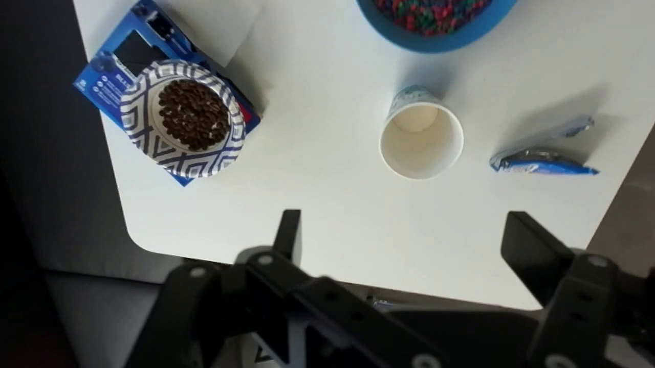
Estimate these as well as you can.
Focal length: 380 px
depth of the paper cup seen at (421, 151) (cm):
46
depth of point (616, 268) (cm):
11
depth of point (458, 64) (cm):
47
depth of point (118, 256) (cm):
108
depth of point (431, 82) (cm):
48
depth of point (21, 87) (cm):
86
